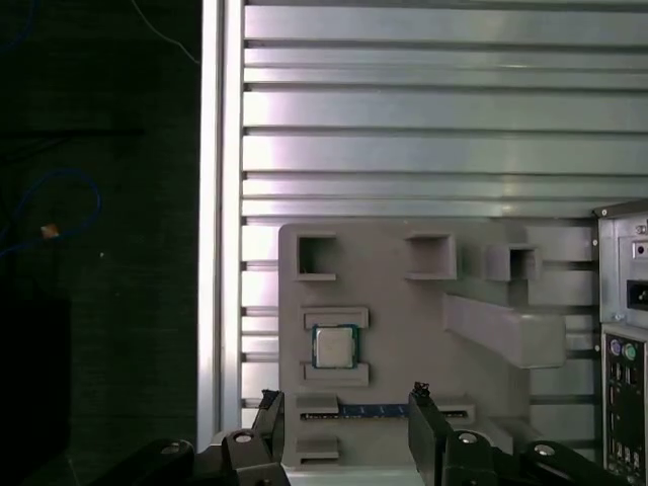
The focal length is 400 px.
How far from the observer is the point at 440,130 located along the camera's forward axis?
0.360 metres

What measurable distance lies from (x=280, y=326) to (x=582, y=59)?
36.6cm

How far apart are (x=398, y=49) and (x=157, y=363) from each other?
112.0 centimetres

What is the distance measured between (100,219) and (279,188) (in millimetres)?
1047

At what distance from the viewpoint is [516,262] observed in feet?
1.097

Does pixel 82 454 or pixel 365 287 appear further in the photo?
pixel 82 454

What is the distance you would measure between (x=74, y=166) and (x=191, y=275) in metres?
0.487

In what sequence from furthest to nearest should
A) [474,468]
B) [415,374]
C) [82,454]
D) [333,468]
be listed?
[82,454], [415,374], [333,468], [474,468]

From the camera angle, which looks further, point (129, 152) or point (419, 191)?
point (129, 152)

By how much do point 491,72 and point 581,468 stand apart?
354 mm

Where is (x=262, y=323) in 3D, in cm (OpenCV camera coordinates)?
(-5.4, 6.6, 35.1)

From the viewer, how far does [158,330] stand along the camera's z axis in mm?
1180

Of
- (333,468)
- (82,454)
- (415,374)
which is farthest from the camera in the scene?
(82,454)

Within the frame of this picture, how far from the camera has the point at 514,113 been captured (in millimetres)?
361

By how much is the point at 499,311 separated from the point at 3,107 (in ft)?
4.932

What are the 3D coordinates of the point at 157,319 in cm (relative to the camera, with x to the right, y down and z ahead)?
(-49.5, 21.2, 118.1)

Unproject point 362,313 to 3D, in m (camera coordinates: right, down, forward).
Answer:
(0.032, 0.054, 0.333)

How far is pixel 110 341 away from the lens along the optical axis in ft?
3.859

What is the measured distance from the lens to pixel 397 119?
358 mm

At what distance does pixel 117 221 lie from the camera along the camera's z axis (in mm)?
1191

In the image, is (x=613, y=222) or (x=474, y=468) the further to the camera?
(x=613, y=222)

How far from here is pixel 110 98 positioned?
1202 mm

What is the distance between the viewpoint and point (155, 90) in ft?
3.948
